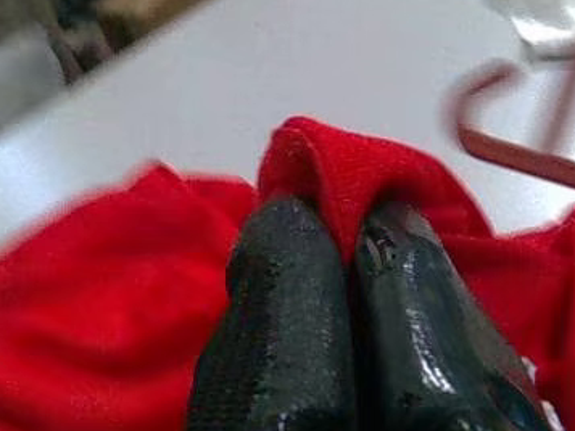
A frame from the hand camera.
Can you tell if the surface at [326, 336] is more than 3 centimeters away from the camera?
yes

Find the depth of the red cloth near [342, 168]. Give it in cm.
It's 8.3 centimeters away.

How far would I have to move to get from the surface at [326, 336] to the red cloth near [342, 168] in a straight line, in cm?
Roughly 2.7 centimeters.

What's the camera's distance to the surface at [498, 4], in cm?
The camera is 49.9 centimeters from the surface at [498, 4].

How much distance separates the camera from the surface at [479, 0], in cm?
It's about 51.2 centimeters away.

